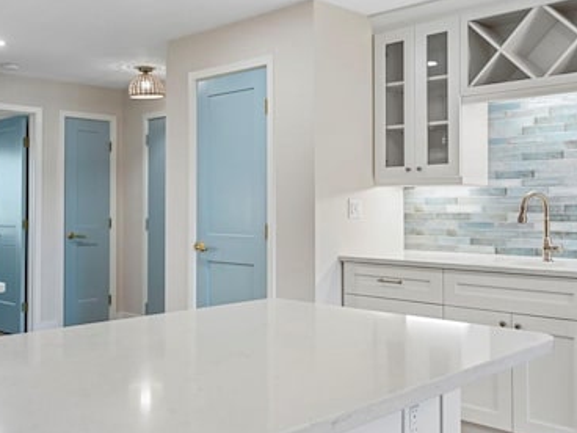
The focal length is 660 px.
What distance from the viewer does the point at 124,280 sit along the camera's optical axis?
687 cm

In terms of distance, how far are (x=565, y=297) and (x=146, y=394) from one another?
2.43 meters

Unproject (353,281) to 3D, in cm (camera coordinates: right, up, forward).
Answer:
(39, -38, 385)

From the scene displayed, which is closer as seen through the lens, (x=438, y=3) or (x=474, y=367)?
(x=474, y=367)

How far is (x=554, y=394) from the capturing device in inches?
118

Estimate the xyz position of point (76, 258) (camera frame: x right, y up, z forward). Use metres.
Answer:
(-2.06, -0.41, 6.56)

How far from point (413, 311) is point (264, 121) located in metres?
1.48

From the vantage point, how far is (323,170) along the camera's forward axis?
383 cm

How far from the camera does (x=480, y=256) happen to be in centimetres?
379

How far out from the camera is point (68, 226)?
6.50m

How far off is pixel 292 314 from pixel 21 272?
5232mm

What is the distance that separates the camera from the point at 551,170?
3.59 m

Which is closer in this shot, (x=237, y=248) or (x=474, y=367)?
(x=474, y=367)

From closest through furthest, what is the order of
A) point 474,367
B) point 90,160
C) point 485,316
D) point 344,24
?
1. point 474,367
2. point 485,316
3. point 344,24
4. point 90,160

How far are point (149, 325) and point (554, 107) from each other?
2762 mm

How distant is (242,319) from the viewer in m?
1.75

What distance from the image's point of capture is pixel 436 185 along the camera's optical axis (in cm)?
388

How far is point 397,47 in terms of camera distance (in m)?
4.07

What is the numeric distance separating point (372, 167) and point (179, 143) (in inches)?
56.3

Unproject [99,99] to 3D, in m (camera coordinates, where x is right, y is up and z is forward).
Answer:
(-1.88, 1.17, 6.75)

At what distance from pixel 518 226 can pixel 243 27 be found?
6.91 feet

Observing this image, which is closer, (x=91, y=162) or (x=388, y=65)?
(x=388, y=65)

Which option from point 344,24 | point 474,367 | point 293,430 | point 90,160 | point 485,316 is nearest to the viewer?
point 293,430
